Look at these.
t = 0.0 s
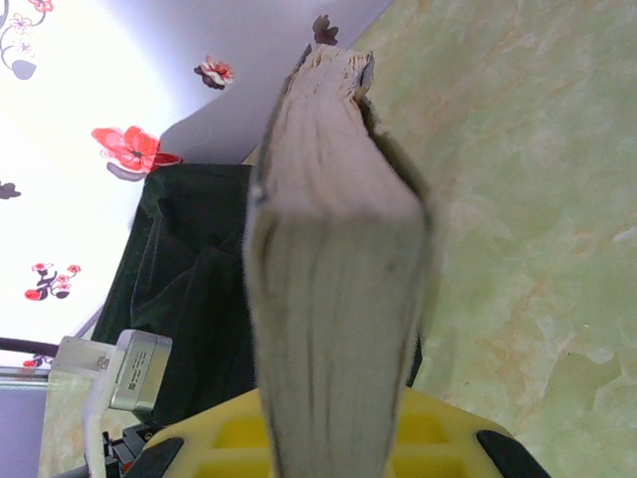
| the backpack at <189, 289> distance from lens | 0.36 meters. |
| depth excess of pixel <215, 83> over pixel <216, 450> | 0.42 meters. |
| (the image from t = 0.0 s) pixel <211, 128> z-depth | 0.53 meters. |
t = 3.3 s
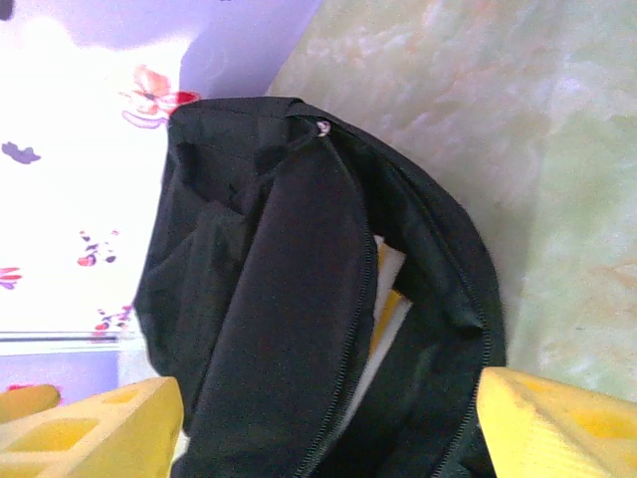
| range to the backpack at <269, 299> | 0.21 meters. |
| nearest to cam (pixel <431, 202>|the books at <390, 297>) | Pixel <431, 202>. |
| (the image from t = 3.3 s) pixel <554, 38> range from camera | 0.23 meters. |
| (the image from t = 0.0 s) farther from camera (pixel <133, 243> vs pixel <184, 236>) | Pixel <133, 243>. |
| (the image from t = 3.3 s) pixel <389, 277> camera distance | 0.25 meters. |
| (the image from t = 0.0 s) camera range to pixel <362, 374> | 0.05 meters. |
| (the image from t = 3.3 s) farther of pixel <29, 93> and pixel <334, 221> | Pixel <29, 93>. |
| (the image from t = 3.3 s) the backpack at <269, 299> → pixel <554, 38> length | 0.22 meters. |
